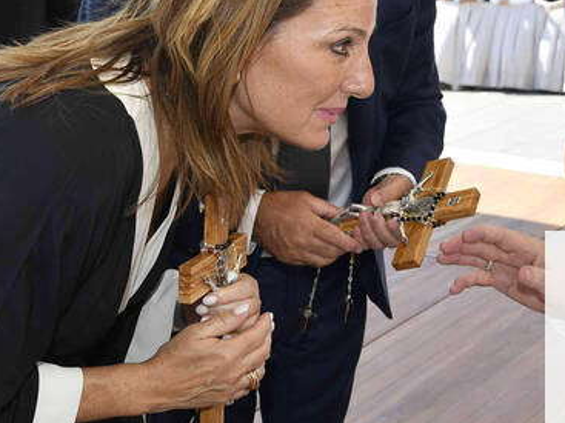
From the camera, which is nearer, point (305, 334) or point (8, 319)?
point (8, 319)

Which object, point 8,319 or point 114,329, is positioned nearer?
point 8,319

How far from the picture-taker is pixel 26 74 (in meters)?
1.32

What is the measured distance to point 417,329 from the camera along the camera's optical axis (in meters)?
4.07

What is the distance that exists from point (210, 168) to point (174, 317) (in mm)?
304

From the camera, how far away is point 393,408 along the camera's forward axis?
3.43 metres

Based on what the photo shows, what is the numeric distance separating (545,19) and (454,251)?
9834 mm

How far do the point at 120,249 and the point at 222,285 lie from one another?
0.15 m

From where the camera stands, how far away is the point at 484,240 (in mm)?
1881

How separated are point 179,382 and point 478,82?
1063 cm

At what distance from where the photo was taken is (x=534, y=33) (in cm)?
1124

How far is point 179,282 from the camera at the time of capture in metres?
1.38

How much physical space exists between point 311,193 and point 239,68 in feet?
2.27

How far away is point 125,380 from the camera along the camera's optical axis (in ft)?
4.53

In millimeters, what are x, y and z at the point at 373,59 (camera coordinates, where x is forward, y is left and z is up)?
(2078, -175, 291)

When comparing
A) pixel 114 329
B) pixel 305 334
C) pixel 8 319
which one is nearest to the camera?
pixel 8 319

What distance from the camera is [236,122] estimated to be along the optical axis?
1513 mm

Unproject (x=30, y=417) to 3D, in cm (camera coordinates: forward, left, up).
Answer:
(132, 29, -24)

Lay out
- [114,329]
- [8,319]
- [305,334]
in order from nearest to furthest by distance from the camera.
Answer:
1. [8,319]
2. [114,329]
3. [305,334]

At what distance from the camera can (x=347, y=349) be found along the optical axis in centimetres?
216

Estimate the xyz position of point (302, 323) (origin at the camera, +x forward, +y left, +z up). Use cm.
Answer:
(204, -4, -21)

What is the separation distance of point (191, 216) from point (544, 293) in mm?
598
